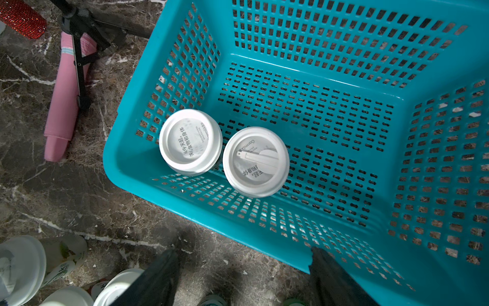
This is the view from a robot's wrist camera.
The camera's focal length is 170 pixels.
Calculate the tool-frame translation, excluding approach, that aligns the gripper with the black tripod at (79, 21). It's 0.240 meters left and 0.141 meters up.
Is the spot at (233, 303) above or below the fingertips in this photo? In the photo, the spot at (233, 303) is below the fingertips.
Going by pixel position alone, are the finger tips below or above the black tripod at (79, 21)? In the image, the finger tips are below the black tripod at (79, 21).
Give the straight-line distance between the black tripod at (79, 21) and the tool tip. Something like 0.368 meters.
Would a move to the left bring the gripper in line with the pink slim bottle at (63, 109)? yes
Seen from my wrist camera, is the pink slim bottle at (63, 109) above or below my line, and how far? About 0.029 meters up.
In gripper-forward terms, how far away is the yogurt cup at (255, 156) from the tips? Roughly 0.103 meters ahead of the tips.
